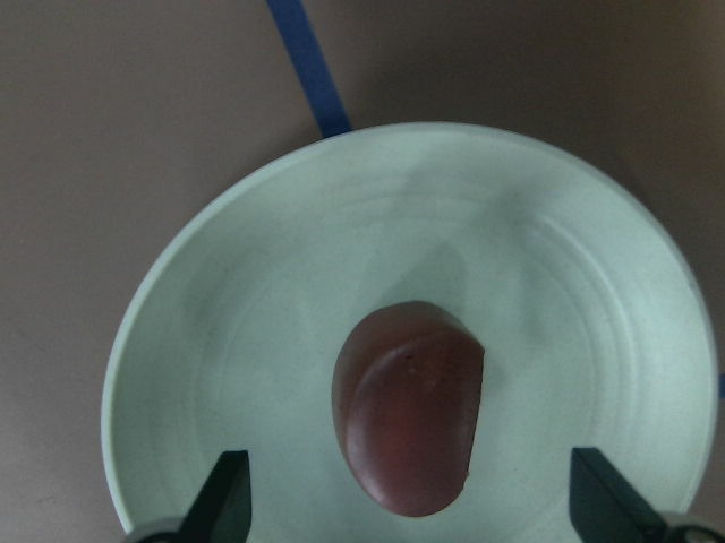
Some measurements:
distance from the surface at (248, 484) to the surface at (67, 192) is roughly 10.7 cm
As for the surface at (248, 484) and the surface at (11, 227), the farther away is the surface at (11, 227).
In camera coordinates, the surface at (255, 382) has a depth of 18.2 cm.
The surface at (18, 394) lies at a distance from the surface at (11, 227) of about 5.8 cm.
